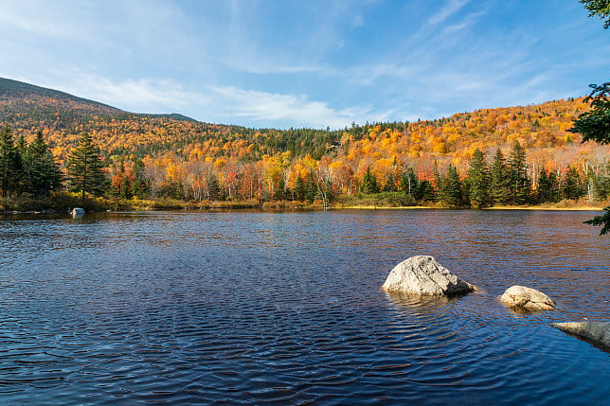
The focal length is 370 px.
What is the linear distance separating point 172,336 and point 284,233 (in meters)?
28.0

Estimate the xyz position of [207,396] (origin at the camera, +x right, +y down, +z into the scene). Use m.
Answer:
(-1.79, 3.55, 6.91)

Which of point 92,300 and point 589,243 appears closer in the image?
point 92,300

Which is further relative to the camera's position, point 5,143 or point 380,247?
point 5,143

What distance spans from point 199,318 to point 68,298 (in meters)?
5.68

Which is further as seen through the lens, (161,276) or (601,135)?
(161,276)

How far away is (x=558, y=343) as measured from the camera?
9803 millimetres

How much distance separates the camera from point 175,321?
11.2 metres

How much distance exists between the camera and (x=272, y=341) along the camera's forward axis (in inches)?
383

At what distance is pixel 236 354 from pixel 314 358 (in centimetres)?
187

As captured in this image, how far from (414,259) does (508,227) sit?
113 feet

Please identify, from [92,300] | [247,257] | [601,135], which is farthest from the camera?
[247,257]

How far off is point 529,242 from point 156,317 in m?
29.7

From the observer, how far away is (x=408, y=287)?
49.0 feet

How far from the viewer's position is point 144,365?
812cm

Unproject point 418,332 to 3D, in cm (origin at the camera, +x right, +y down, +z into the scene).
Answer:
(316, 362, 1055)

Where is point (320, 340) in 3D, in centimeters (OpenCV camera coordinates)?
(40, 359, 984)

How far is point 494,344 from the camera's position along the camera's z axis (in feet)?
32.0

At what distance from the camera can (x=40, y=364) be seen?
810 cm

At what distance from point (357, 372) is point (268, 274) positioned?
10421mm

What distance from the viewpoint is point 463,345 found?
31.5 feet

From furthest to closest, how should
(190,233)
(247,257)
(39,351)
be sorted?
(190,233)
(247,257)
(39,351)

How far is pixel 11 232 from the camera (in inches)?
1315
